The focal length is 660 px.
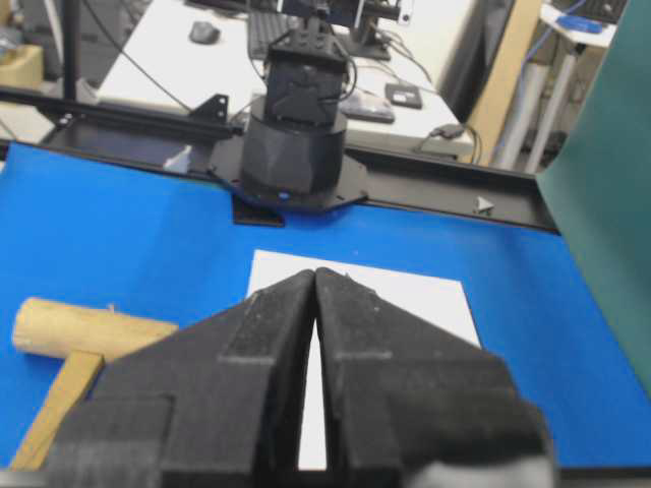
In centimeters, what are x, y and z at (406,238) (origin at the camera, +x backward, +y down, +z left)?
(-67.3, -1.5, -8.6)

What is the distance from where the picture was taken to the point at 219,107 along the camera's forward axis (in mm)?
853

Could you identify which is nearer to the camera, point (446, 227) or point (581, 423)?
point (581, 423)

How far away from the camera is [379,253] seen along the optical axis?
63.9 cm

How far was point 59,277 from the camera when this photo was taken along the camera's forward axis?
53.2 centimetres

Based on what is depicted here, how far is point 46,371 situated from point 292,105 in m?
0.311

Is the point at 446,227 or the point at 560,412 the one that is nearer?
the point at 560,412

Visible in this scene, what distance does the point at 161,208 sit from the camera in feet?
2.109

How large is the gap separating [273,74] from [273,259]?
165mm

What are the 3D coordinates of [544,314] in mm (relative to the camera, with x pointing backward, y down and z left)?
(-608, 57, -205)

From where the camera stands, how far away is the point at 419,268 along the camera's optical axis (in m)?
0.630

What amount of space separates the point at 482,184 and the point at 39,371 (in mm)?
575

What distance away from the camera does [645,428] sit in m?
0.502

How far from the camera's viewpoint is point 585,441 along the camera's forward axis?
0.484m

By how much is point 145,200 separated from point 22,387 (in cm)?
26.7

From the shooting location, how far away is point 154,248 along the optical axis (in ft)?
1.915

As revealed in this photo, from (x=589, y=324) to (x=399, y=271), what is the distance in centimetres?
17.9

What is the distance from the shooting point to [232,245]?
605mm

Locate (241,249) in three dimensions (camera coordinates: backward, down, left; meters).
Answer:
(-0.600, -0.003, 0.073)

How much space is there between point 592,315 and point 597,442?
16.2 cm
